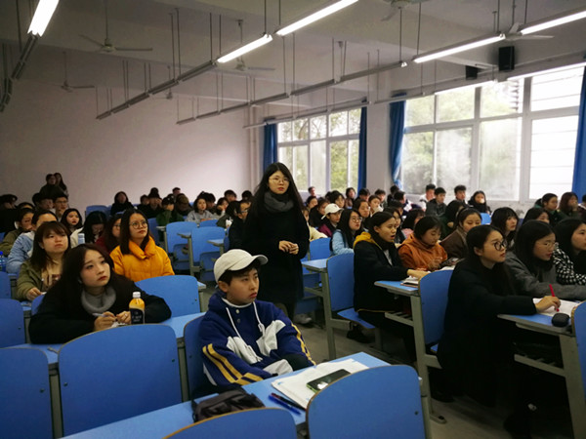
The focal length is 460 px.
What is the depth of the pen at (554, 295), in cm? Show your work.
Edges: (550, 283), (558, 311)
True size across the line of sight ≈ 15.9 cm
Apparent size = √((558 - 550)² + (311 - 283)²) = 29 px
Depth = focal length × true size / apparent size = 460 × 15.9 / 29 = 252.2 cm
